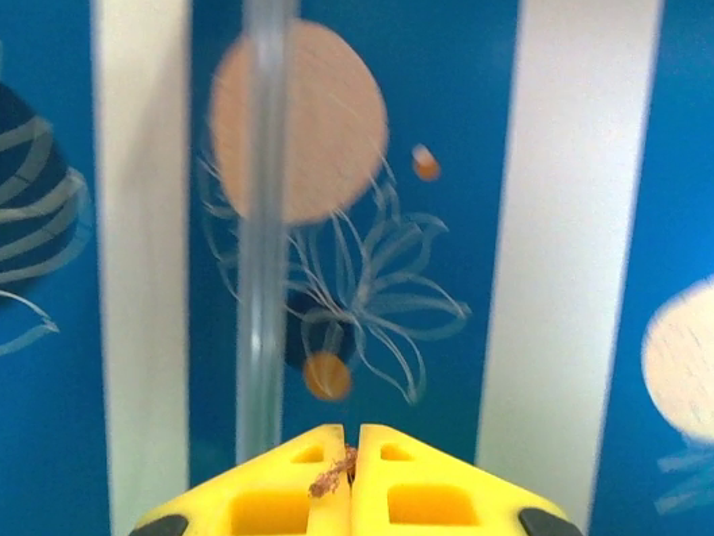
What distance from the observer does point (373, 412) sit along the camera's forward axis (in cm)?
64.7

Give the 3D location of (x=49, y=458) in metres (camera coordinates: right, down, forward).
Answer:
(-0.235, 0.146, 0.399)

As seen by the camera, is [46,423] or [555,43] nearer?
[46,423]

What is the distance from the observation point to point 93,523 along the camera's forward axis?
0.451m

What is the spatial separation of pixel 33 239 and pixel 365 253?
1.141ft

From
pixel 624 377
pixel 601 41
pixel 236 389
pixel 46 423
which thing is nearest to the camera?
pixel 46 423

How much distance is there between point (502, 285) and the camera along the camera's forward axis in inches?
22.55

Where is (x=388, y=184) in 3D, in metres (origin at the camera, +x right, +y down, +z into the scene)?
(0.035, -0.094, 0.599)

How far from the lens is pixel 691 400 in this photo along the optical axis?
528 millimetres

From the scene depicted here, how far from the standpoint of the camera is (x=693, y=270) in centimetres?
51.1

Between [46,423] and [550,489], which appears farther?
[550,489]

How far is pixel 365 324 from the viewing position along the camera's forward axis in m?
0.634

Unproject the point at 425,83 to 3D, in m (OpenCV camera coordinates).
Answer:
(0.074, -0.199, 0.569)

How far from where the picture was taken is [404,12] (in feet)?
1.851

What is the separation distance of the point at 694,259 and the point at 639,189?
0.275ft

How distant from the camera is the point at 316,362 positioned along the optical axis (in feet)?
2.175

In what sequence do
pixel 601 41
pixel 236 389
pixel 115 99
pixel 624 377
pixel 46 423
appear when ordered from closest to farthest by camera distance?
pixel 46 423
pixel 115 99
pixel 601 41
pixel 624 377
pixel 236 389

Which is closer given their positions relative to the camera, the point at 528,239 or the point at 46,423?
the point at 46,423

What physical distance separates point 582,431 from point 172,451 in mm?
430

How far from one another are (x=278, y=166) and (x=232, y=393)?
0.281 metres

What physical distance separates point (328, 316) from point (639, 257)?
34.2 centimetres

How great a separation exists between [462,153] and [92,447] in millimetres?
450

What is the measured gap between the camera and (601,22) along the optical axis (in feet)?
1.660
